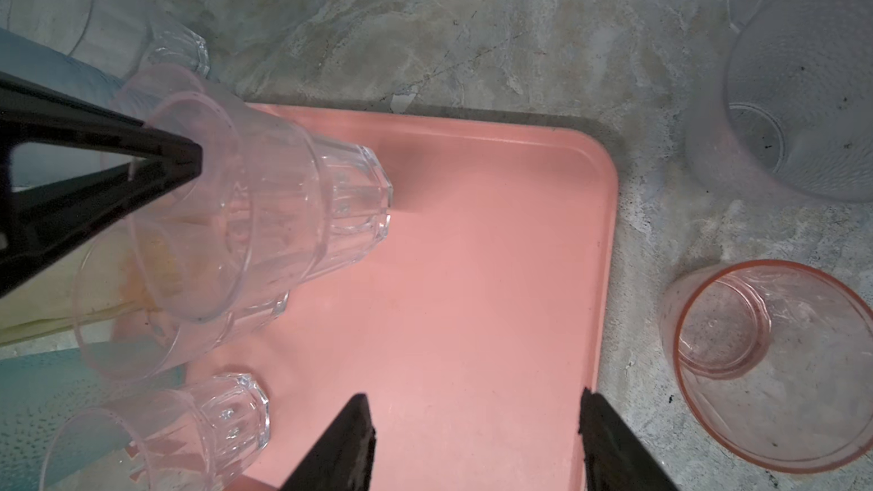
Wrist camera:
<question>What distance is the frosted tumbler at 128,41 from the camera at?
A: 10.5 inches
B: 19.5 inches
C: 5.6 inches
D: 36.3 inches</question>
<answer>A</answer>
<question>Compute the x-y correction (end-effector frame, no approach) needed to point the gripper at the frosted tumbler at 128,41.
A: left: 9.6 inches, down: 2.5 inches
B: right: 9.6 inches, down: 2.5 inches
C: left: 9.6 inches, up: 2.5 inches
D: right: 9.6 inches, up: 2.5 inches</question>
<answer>C</answer>
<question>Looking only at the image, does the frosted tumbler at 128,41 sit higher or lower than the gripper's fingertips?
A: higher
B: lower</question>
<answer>A</answer>
